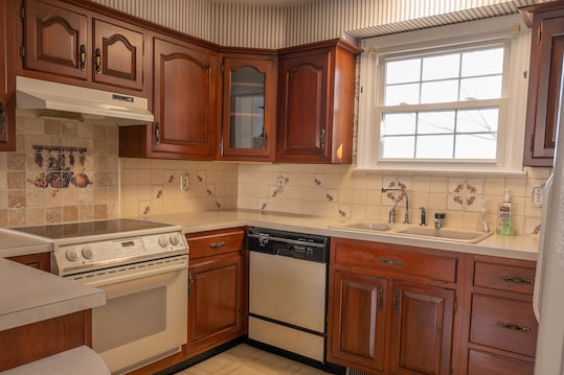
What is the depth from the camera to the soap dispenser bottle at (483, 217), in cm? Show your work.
Edge pixels: (482, 197), (484, 232)
Actual size parallel to the image plane ≈ 21.7 cm
Size in pixels = sqrt((484 - 482)^2 + (232 - 197)^2) = 35 px
Focal length ≈ 450 px
Depth = focal length * actual size / size in pixels = 450 * 21.7 / 35 = 279.0 cm
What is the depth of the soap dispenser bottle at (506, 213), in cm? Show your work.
Edge pixels: (506, 190), (505, 235)
Actual size parallel to the image plane ≈ 26.6 cm
Size in pixels = sqrt((506 - 505)^2 + (235 - 190)^2) = 45 px
Depth = focal length * actual size / size in pixels = 450 * 26.6 / 45 = 266.0 cm
